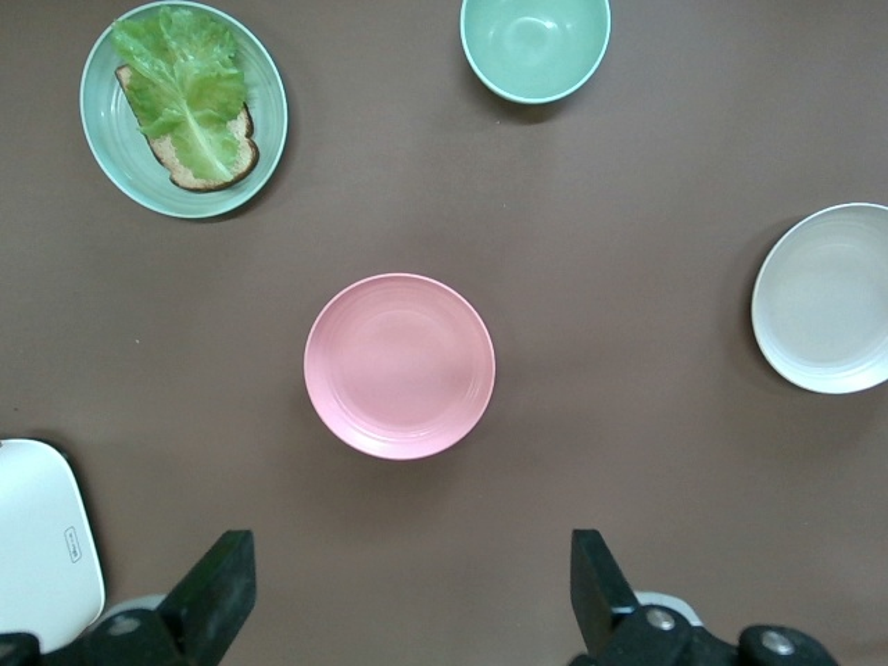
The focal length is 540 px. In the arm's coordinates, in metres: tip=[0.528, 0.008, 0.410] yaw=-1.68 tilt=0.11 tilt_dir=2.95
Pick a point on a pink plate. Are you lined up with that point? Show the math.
Pink plate: at (400, 365)
Going straight down, the gripper lands at: (442, 322)
Offset right in the image ≈ -0.046 m
Offset up in the image ≈ -0.046 m
Image right, in the arm's axes = (cos(yaw), sin(yaw)) = (cos(-1.68), sin(-1.68)) = (-0.109, -0.994)
Image up, in the arm's axes = (-sin(yaw), cos(yaw)) = (0.994, -0.109)
Move = offset right × image right + offset up × image up = -0.046 × (-0.109, -0.994) + (-0.046) × (0.994, -0.109) = (-0.041, 0.051) m
New position = tip + move = (0.528, 0.008) + (-0.041, 0.051) = (0.487, 0.059) m
Length of the move = √((-0.041)² + 0.051²) = 0.065 m
Lined up (within 0.02 m)? 0.065 ≥ 0.02, so no
